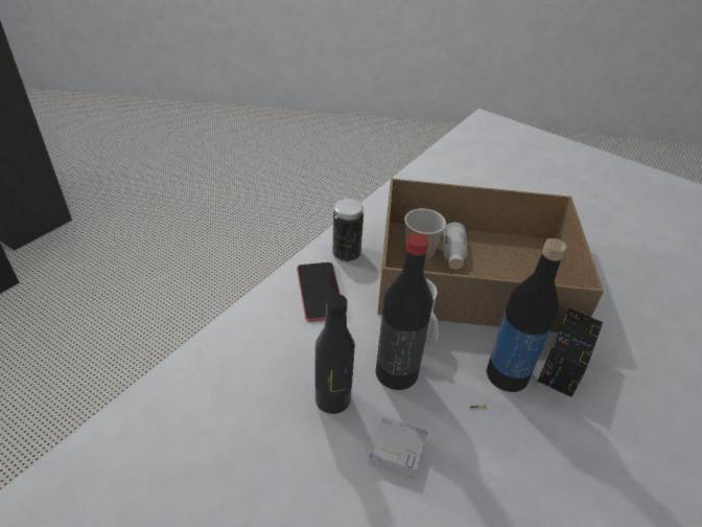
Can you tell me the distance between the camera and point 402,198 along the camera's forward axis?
125.0cm

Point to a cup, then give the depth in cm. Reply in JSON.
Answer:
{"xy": [427, 225], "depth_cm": 121.6}

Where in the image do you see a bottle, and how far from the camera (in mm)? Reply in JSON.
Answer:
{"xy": [527, 323], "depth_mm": 845}

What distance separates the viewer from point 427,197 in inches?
48.87

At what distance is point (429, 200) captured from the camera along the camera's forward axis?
4.089 ft

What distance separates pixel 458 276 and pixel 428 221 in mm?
246

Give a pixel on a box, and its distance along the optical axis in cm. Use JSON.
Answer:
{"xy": [398, 448], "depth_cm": 83.9}

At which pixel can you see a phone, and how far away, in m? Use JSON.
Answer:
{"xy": [317, 289], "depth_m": 1.115}

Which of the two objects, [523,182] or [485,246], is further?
[523,182]

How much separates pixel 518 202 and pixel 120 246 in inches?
74.88

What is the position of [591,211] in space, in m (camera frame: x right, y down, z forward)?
(0.605, -0.130, 1.374)

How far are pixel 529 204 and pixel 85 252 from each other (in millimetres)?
1996

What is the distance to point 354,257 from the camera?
3.888 ft

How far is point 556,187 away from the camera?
1.448 m

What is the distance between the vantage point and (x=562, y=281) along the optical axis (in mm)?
1169

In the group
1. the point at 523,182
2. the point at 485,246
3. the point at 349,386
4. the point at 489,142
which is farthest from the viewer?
the point at 489,142

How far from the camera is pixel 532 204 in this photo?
1224 millimetres

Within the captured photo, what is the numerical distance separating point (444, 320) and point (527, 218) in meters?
0.353

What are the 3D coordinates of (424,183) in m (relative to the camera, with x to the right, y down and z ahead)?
(0.163, -0.176, 1.219)

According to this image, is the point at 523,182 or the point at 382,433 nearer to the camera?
the point at 382,433

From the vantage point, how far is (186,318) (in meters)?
2.214
